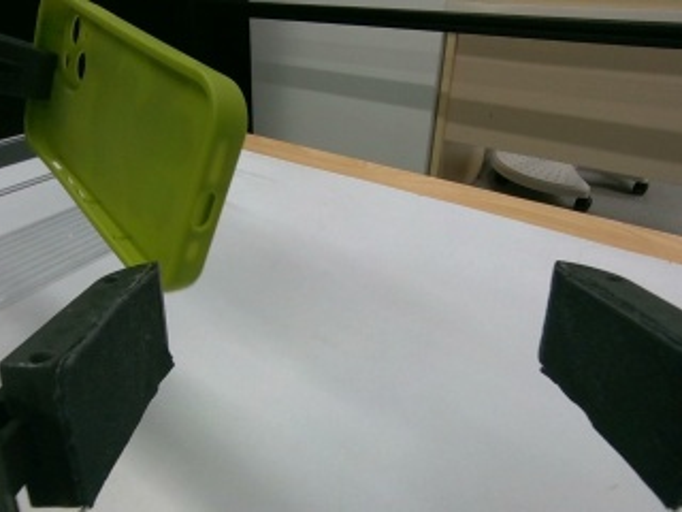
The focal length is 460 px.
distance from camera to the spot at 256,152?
Close to 56.8 cm.

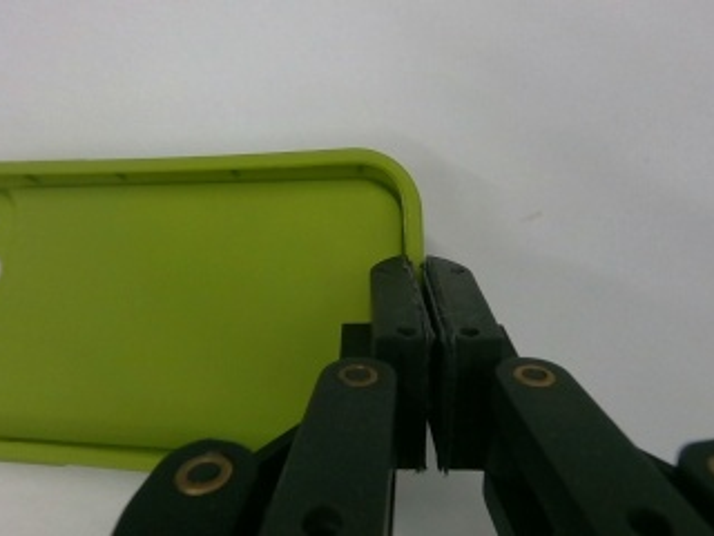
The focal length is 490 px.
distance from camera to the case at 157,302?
Close to 13.7 cm.

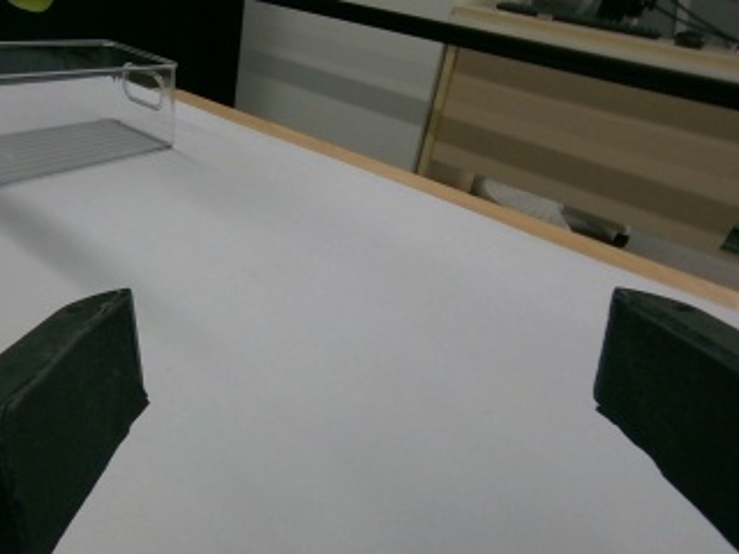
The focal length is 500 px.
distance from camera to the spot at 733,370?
Close to 7.2 cm.

